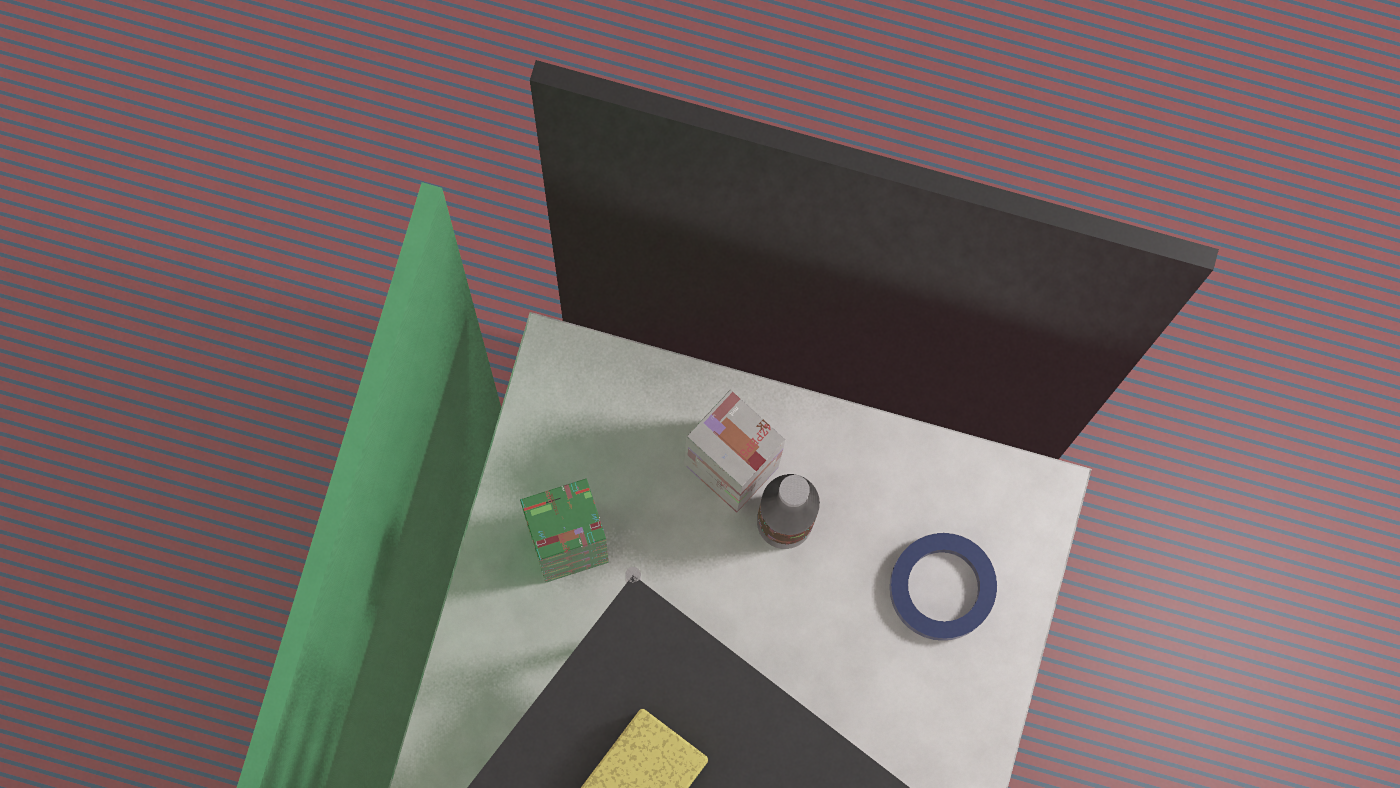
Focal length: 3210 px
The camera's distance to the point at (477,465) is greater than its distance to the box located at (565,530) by 0.91 metres.
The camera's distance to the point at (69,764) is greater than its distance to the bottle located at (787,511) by 0.97 metres.
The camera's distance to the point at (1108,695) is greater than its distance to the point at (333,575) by 1.22 metres.
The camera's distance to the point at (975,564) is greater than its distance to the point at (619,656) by 0.56 metres.
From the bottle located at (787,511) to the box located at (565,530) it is 0.22 metres.
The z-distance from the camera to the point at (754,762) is 2.81 metres.
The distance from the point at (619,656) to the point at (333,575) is 0.34 metres.
